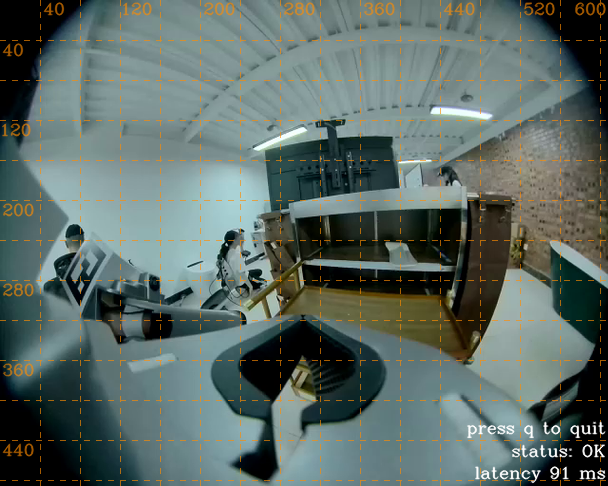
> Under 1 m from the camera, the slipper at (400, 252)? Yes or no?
yes
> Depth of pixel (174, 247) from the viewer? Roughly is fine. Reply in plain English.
I'd estimate 1.9 m.
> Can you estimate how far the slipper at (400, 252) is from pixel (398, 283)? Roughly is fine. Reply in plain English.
Around 0.5 m, point to point.
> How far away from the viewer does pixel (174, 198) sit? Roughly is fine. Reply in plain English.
Its depth is about 1.9 m.
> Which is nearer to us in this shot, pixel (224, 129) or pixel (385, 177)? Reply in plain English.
It looks like pixel (385, 177) is nearer.
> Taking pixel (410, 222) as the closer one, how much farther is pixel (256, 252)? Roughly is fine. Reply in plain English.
Roughly 2.7 m farther from the camera.
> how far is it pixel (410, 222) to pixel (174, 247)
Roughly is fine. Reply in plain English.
Around 3.1 m, point to point.
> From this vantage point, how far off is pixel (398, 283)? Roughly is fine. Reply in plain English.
Estimated at 0.9 m.
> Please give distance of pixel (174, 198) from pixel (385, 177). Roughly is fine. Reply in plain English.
My estimate is 3.1 m.
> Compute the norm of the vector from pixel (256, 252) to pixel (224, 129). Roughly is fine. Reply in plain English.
roughly 2.9 m
